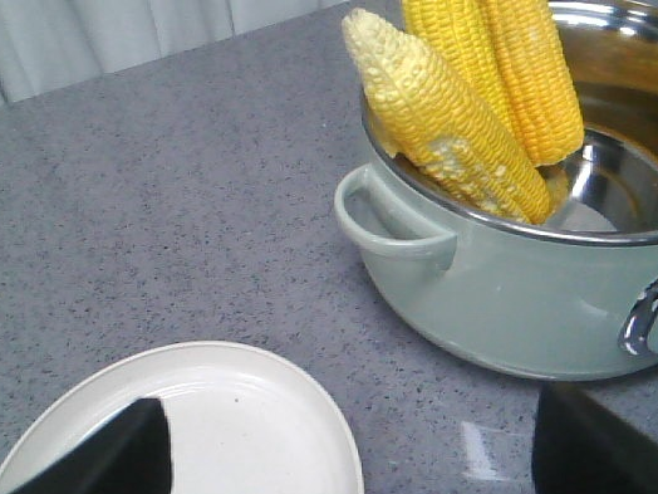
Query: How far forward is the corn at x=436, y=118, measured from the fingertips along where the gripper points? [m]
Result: 0.208 m more.
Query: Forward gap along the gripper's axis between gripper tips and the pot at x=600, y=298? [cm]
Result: About 17.6 cm, forward only.
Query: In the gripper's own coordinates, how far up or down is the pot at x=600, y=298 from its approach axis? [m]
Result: It's 0.052 m down in the gripper's frame.
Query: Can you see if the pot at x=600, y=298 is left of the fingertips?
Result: no
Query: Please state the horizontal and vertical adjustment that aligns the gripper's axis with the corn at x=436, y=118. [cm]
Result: Go 4.4 cm right and 3.0 cm up.
